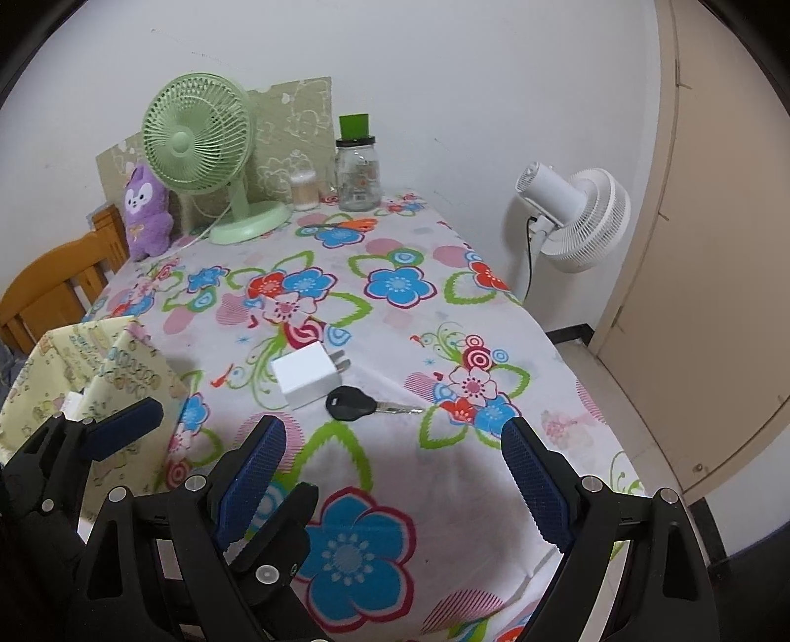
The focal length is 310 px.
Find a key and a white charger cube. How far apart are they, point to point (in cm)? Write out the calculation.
Key: pixel (346, 402), depth ≈ 22.9 cm
White charger cube: pixel (305, 375), depth ≈ 22.2 cm
Gap in the image plane ≈ 3.7 cm
Depth gap = 22.9 − 22.2 = 0.7 cm
Distance = √(gap in the image plane² + depth gap²) = √(3.7² + 0.7²) = 3.8 cm
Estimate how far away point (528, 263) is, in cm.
87.8
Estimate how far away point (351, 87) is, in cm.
46.4
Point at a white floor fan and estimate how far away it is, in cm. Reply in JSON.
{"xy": [585, 210], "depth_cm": 53.3}
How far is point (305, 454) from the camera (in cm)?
20.0
